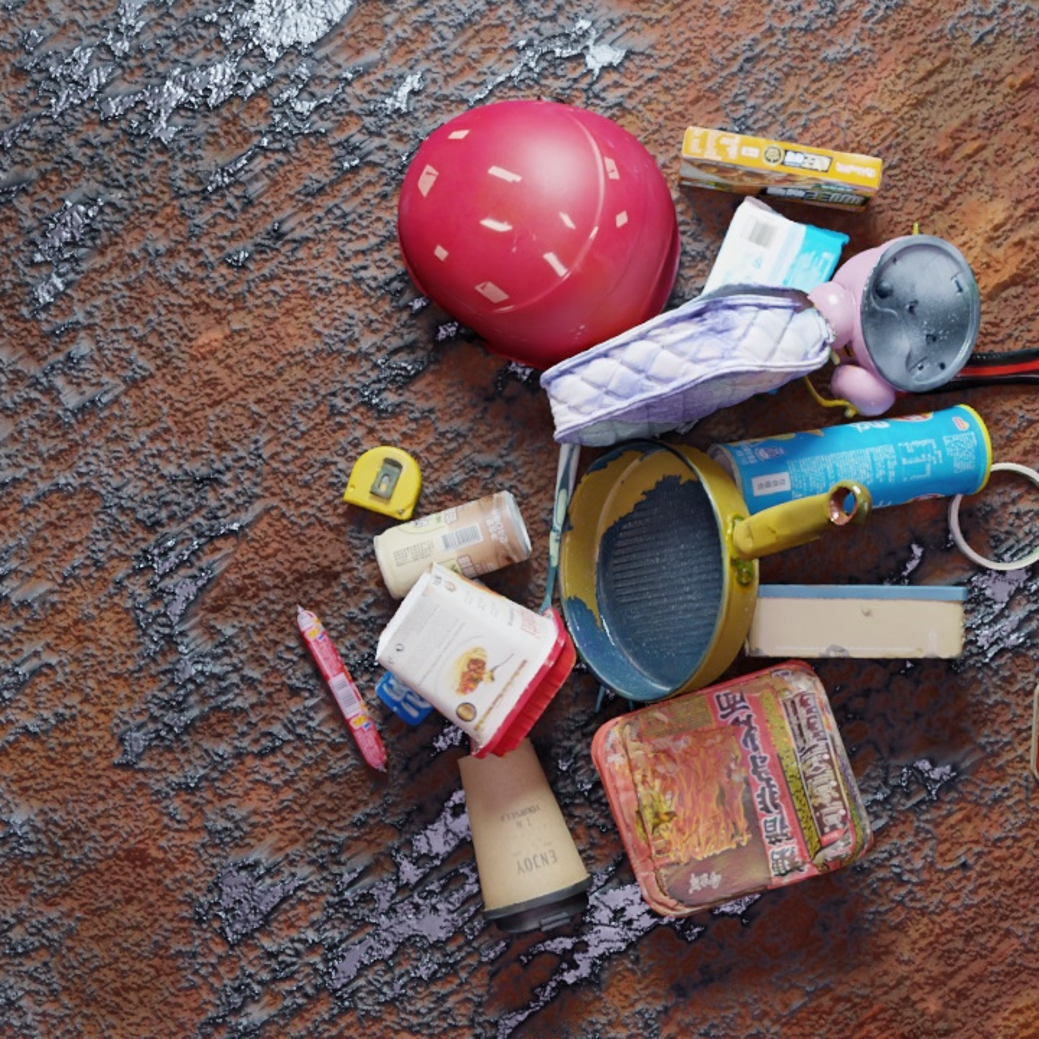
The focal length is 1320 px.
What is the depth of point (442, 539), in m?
1.033
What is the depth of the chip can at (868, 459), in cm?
101.6
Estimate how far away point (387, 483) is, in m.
1.066
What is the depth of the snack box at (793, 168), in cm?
104.6
